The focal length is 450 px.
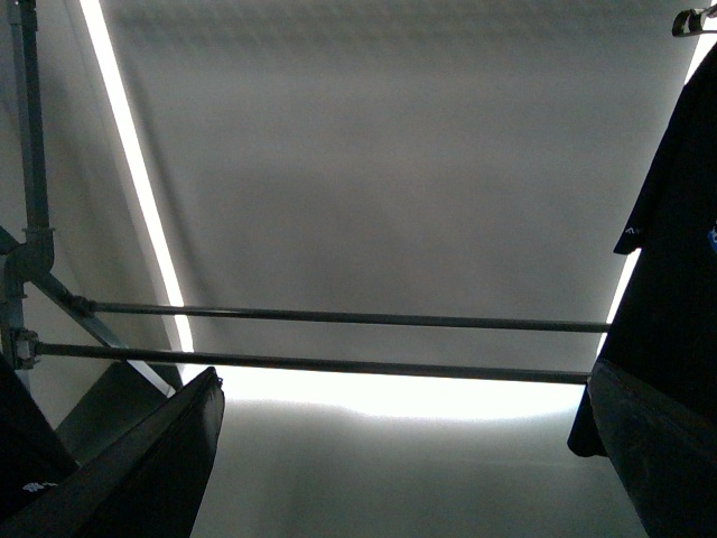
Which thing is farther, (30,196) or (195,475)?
(30,196)

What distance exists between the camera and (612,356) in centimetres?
77.3

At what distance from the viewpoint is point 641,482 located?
0.08 metres

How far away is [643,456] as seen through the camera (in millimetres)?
81

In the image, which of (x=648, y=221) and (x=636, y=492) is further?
(x=648, y=221)

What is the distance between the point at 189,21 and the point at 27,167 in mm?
523

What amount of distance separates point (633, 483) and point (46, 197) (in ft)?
3.81

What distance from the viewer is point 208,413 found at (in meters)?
0.09

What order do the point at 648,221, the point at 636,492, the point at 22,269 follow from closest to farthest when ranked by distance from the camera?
the point at 636,492 → the point at 648,221 → the point at 22,269

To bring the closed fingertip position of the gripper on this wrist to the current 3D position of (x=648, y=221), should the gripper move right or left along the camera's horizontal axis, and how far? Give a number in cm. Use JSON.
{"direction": "right", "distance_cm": 42.9}

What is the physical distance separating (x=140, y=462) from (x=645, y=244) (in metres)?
0.78

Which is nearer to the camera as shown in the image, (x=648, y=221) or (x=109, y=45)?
(x=648, y=221)

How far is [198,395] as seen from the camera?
0.279ft

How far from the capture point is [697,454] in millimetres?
69

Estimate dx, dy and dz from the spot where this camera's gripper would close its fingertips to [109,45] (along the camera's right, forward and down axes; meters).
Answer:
(-0.642, 1.020, -0.605)

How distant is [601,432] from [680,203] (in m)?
0.69

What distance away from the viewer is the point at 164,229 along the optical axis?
1.42 meters

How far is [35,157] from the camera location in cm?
91.5

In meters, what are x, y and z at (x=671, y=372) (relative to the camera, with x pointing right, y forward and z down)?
(0.495, 0.700, 0.155)

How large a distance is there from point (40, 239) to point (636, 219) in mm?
1164

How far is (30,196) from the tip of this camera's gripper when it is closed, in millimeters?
1110

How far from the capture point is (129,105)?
122.9cm

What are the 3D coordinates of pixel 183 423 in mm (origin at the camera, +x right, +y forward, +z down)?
(-31, 79, 26)

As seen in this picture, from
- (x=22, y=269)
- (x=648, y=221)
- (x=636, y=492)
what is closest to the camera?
(x=636, y=492)

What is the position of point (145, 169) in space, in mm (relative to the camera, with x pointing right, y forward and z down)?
(-630, 1307, -309)

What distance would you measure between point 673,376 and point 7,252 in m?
1.24
